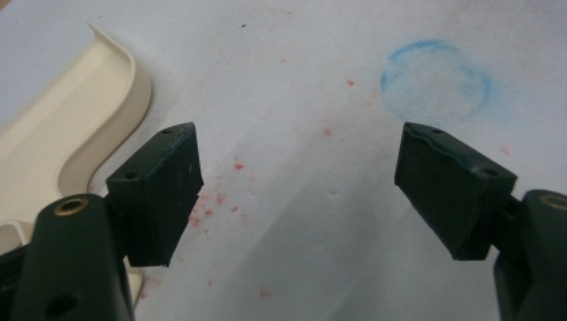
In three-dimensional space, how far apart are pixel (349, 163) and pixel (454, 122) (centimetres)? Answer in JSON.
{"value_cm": 4.7}
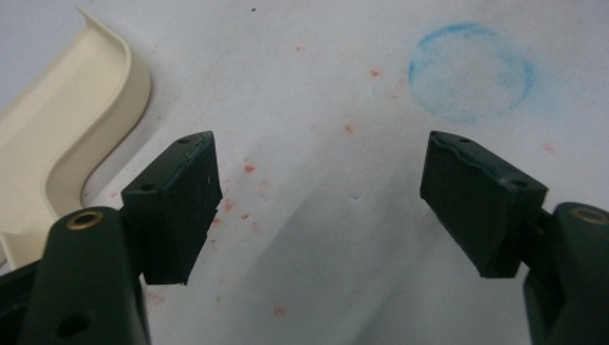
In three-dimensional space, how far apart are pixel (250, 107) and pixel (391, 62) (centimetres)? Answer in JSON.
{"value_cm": 6.7}
